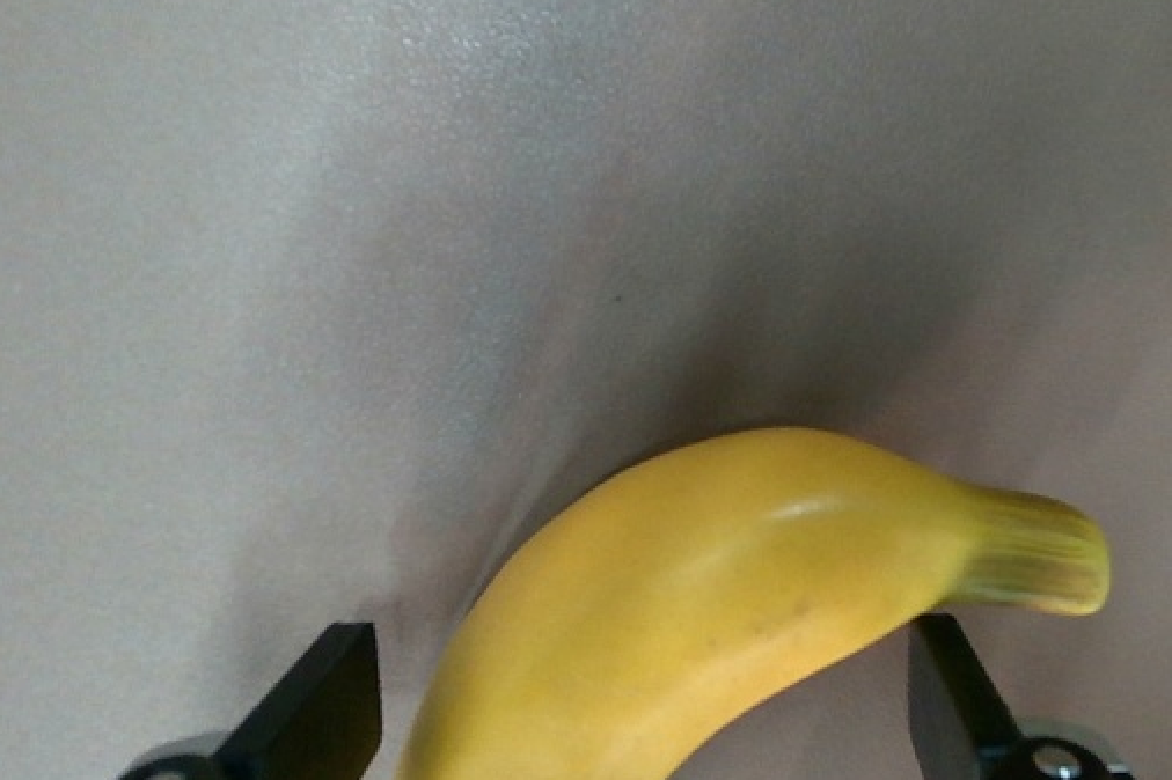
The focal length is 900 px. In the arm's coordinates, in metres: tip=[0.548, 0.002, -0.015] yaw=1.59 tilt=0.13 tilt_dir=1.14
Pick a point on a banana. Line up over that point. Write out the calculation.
Banana: at (721, 626)
Where the gripper would land: (648, 638)
Error right in the image ≈ 0.008 m
Error up in the image ≈ 0.022 m
Image right, in the arm's axes = (cos(yaw), sin(yaw)) = (cos(1.59), sin(1.59)) = (-0.019, 1.000)
Image up, in the arm's axes = (-sin(yaw), cos(yaw)) = (-1.000, -0.019)
Move = error right × image right + error up × image up = 0.008 × (-0.019, 1.000) + 0.022 × (-1.000, -0.019) = (-0.022, 0.008) m
New position = tip + move = (0.548, 0.002) + (-0.022, 0.008) = (0.526, 0.010) m
Length of the move = √((-0.022)² + 0.008²) = 0.023 m
Lined up to begin with (within 0.02 m)? 0.023 ≥ 0.02, so no
